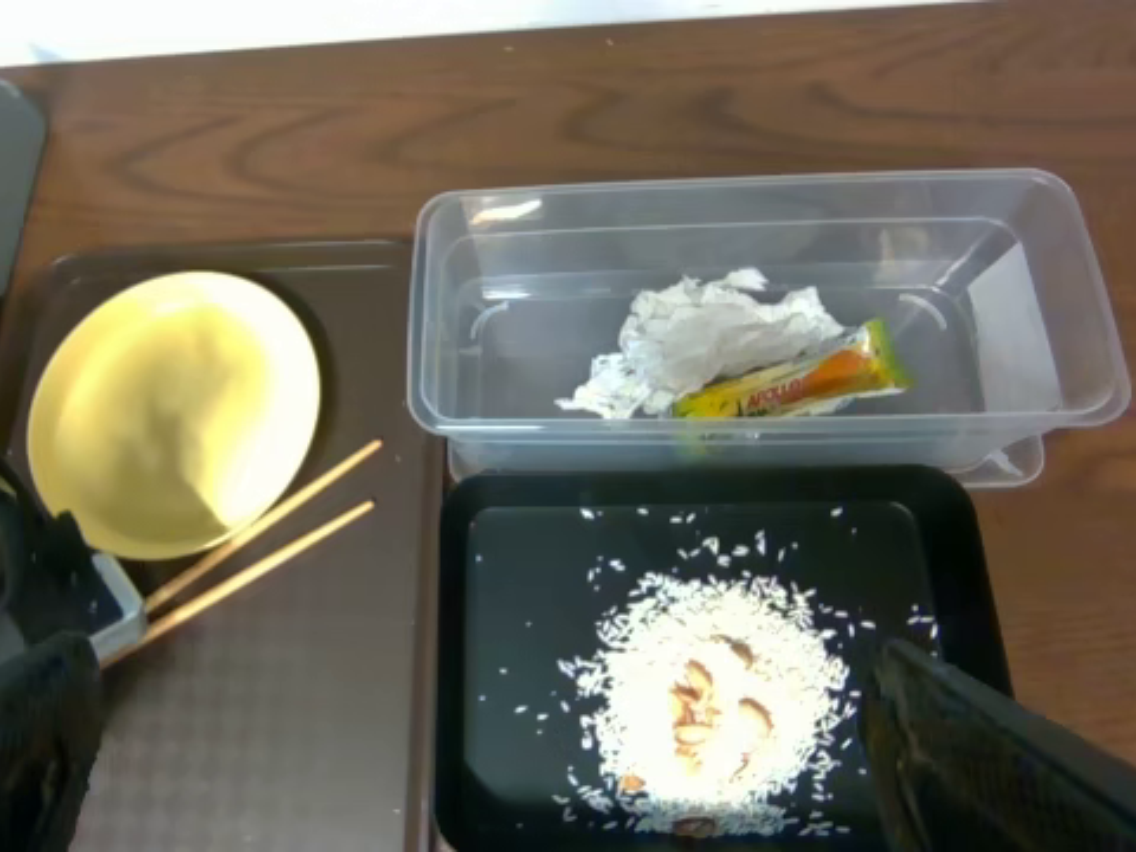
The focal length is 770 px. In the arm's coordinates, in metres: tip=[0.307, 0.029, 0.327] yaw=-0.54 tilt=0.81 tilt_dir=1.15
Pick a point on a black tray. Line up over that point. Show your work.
Black tray: at (502, 545)
Where the gripper would land: (550, 719)
Gap right in the image ≈ -0.024 m
Gap up in the image ≈ 0.092 m
Image right, in the arm's axes = (cos(yaw), sin(yaw)) = (cos(-0.54), sin(-0.54)) = (0.858, -0.514)
Image up, in the arm's axes = (-sin(yaw), cos(yaw)) = (0.514, 0.858)
Move = gap right · image right + gap up · image up = -0.024 · (0.858, -0.514) + 0.092 · (0.514, 0.858) = (0.027, 0.091) m
Target = tip + move = (0.307, 0.029) + (0.027, 0.091) = (0.334, 0.120) m
Distance to move = √(0.027² + 0.091²) = 0.095 m
Lined up before the move (within 0.02 m)? 0.095 ≥ 0.02, so no
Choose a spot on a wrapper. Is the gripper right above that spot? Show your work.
Wrapper: at (789, 375)
Where the gripper would land: (550, 719)
Gap right in the image ≈ 0.138 m
Gap up in the image ≈ 0.180 m
Image right, in the arm's axes = (cos(yaw), sin(yaw)) = (cos(-0.54), sin(-0.54)) = (0.858, -0.514)
Image up, in the arm's axes = (-sin(yaw), cos(yaw)) = (0.514, 0.858)
Move = gap right · image right + gap up · image up = 0.138 · (0.858, -0.514) + 0.180 · (0.514, 0.858) = (0.211, 0.084) m
Target = tip + move = (0.307, 0.029) + (0.211, 0.084) = (0.518, 0.113) m
Distance to move = √(0.211² + 0.084²) = 0.227 m
Lined up (within 0.02 m)? 0.227 ≥ 0.02, so no
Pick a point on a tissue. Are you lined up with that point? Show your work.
Tissue: at (704, 332)
Where the gripper would land: (550, 719)
Gap right in the image ≈ 0.095 m
Gap up in the image ≈ 0.207 m
Image right, in the arm's axes = (cos(yaw), sin(yaw)) = (cos(-0.54), sin(-0.54)) = (0.858, -0.514)
Image up, in the arm's axes = (-sin(yaw), cos(yaw)) = (0.514, 0.858)
Move = gap right · image right + gap up · image up = 0.095 · (0.858, -0.514) + 0.207 · (0.514, 0.858) = (0.188, 0.129) m
Target = tip + move = (0.307, 0.029) + (0.188, 0.129) = (0.495, 0.158) m
Distance to move = √(0.188² + 0.129²) = 0.228 m
Lined up (within 0.02 m)? 0.228 ≥ 0.02, so no
